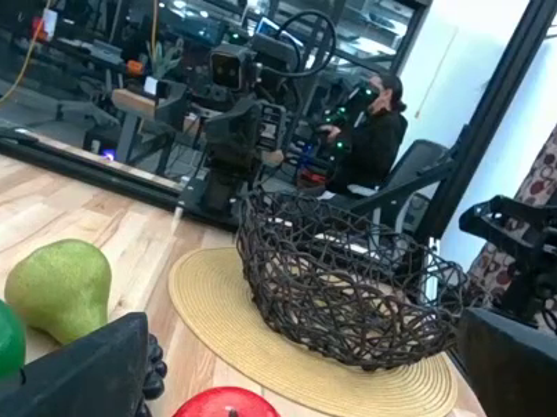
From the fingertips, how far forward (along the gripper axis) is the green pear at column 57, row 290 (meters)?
0.206 m forward.
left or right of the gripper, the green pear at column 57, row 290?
Confirmed: left.
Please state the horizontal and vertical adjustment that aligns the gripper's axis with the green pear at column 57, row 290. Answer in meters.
It's 0.164 m left and 0.084 m down.
